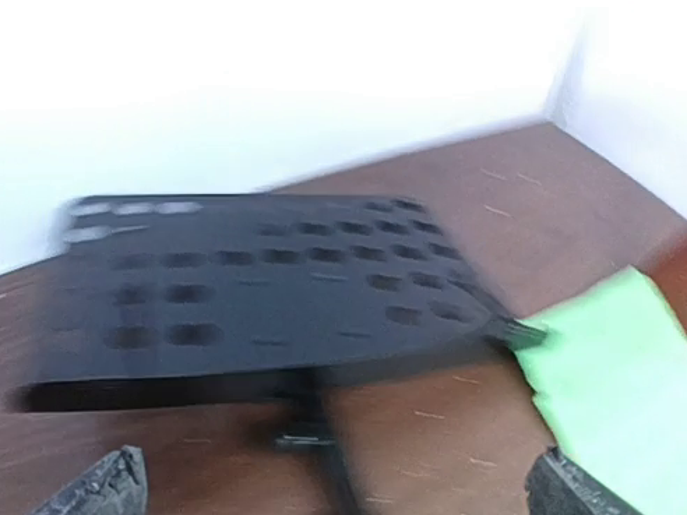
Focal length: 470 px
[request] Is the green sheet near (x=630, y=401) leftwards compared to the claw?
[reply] No.
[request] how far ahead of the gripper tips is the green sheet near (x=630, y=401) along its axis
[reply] 21.2 centimetres.
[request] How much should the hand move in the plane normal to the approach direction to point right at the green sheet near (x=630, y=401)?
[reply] 28.0 centimetres right / 20.3 centimetres down.
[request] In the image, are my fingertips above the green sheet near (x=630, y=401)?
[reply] No.
